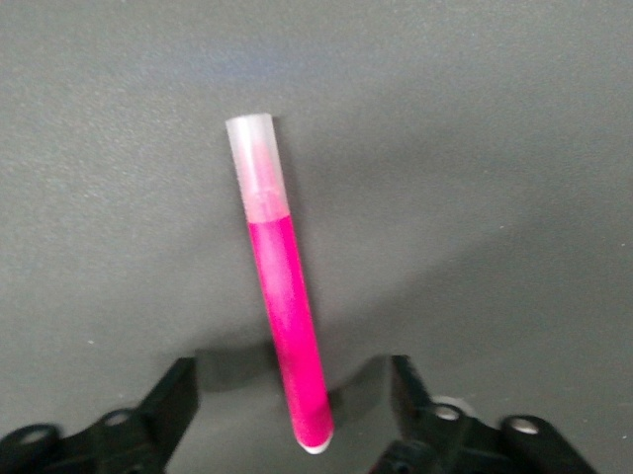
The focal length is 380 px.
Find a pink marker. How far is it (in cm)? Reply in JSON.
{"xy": [251, 133], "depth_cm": 13.0}
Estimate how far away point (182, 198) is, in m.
0.144
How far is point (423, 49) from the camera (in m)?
0.137
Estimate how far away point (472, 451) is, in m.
0.100
